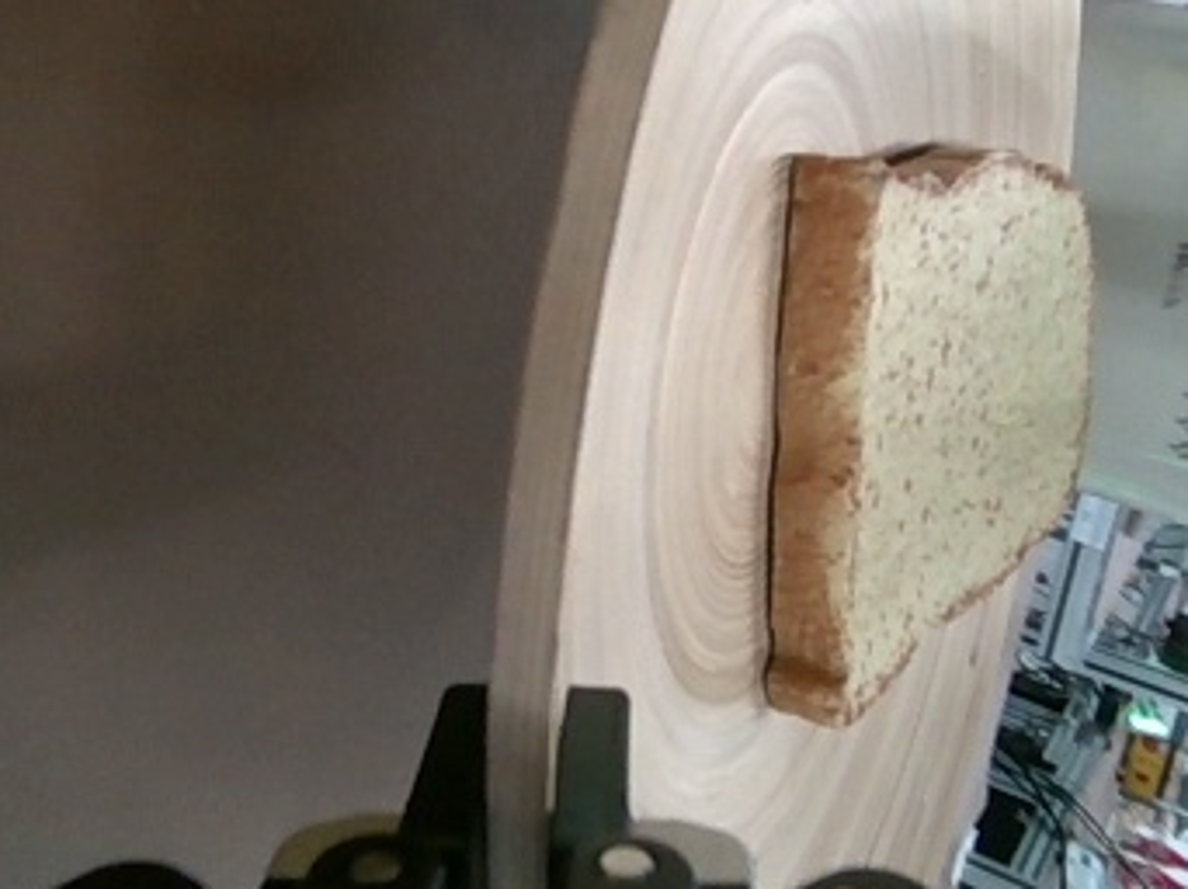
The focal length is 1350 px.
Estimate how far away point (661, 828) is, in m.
0.130
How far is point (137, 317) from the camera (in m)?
0.234
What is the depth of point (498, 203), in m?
0.325
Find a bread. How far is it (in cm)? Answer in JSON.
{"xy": [925, 418], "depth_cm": 25.3}
